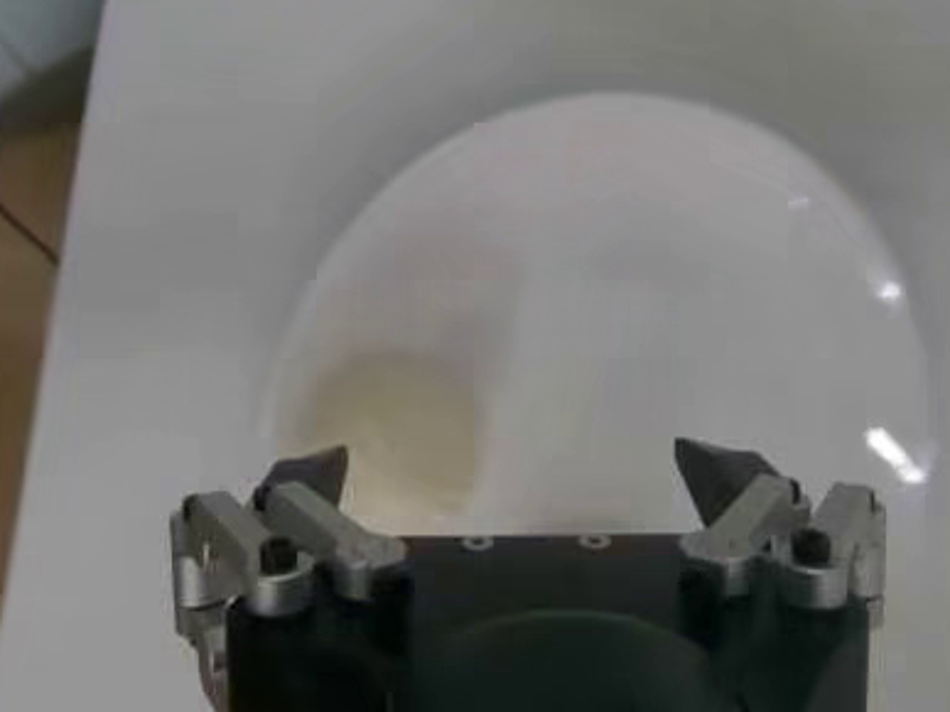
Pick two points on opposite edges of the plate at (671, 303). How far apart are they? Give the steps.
True size ≈ 28.3 cm
Opposite edges: (296, 316), (907, 308)
Size in pixels = √((907 - 296)² + (316 - 308)²) = 611 px
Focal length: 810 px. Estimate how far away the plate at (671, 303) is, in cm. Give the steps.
Depth = focal length · true size / size in pixels = 810 · 28.3 / 611 = 37.5 cm
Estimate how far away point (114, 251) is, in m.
0.336
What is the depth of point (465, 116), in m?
0.360
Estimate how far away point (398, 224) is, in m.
0.339
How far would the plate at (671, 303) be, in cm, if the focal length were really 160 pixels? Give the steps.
Depth = focal length · true size / size in pixels = 160 · 28.3 / 611 = 7.4 cm
